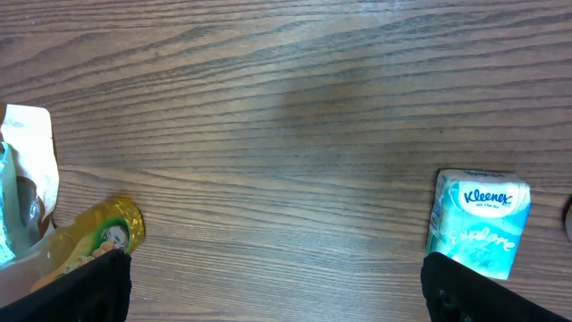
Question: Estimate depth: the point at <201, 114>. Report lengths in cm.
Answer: 24.0 centimetres

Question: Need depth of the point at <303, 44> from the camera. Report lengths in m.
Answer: 0.207 metres

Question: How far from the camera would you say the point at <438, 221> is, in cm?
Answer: 21.0 centimetres

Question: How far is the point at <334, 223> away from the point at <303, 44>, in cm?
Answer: 14.7 centimetres

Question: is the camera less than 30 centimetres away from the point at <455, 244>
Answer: yes

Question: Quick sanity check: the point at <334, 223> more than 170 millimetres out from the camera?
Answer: yes

